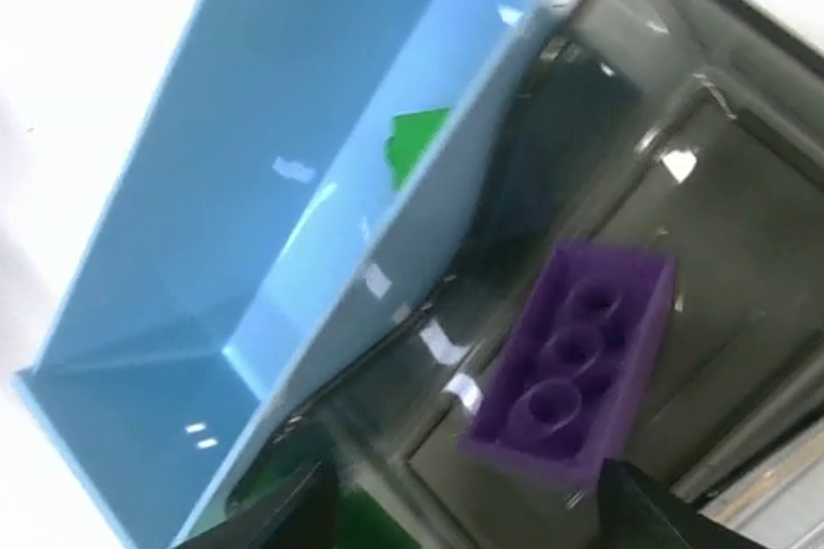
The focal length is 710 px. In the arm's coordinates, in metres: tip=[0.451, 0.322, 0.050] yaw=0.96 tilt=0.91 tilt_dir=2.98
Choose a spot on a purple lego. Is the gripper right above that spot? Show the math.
Purple lego: at (575, 359)
Where the gripper would land: (511, 458)
Gap right in the picture ~ 0.012 m
Gap up in the picture ~ 0.023 m
Picture right, in the arm's axes = (cos(yaw), sin(yaw)) = (cos(0.96), sin(0.96)) = (0.574, 0.819)
Picture up, in the arm's axes = (-sin(yaw), cos(yaw)) = (-0.819, 0.574)
Move = gap right * picture right + gap up * picture up = 0.012 * (0.574, 0.819) + 0.023 * (-0.819, 0.574) = (-0.012, 0.023) m
New position = tip + move = (0.451, 0.322) + (-0.012, 0.023) = (0.439, 0.345) m
Distance to move = sqrt((-0.012)**2 + 0.023**2) = 0.026 m
Lined up (within 0.02 m)? 0.026 >= 0.02, so no
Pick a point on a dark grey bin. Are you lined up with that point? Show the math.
Dark grey bin: at (790, 257)
Where the gripper would land: (511, 458)
Gap right in the picture ~ 0.057 m
Gap up in the picture ~ 0.047 m
Picture right, in the arm's axes = (cos(yaw), sin(yaw)) = (cos(0.96), sin(0.96)) = (0.574, 0.819)
Picture up, in the arm's axes = (-sin(yaw), cos(yaw)) = (-0.819, 0.574)
Move = gap right * picture right + gap up * picture up = 0.057 * (0.574, 0.819) + 0.047 * (-0.819, 0.574) = (-0.006, 0.074) m
New position = tip + move = (0.451, 0.322) + (-0.006, 0.074) = (0.445, 0.396) m
Distance to move = sqrt((-0.006)**2 + 0.074**2) = 0.074 m
Lined up (within 0.02 m)? 0.074 >= 0.02, so no
